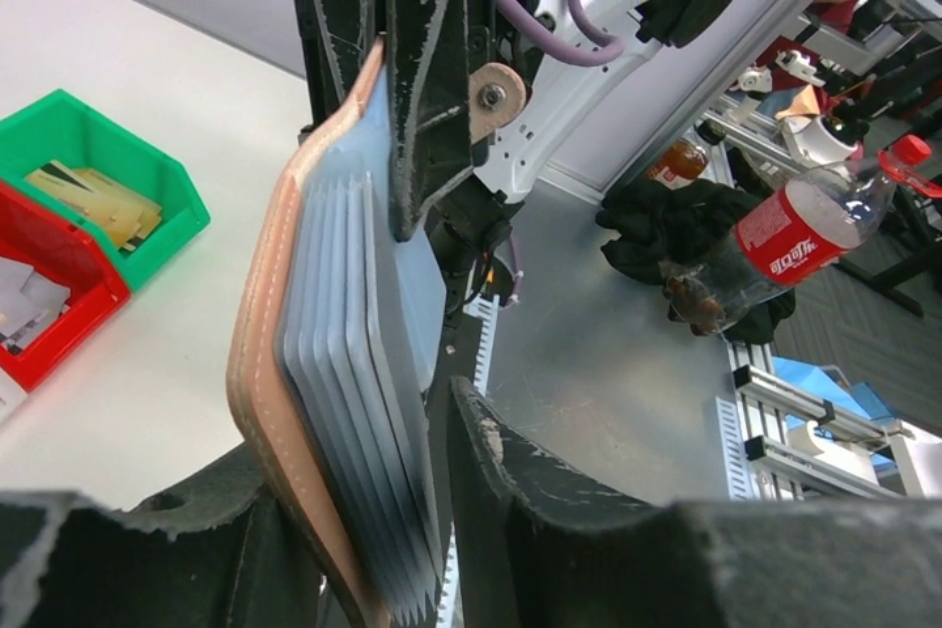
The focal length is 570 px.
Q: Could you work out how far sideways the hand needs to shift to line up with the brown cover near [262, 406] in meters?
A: left by 0.016
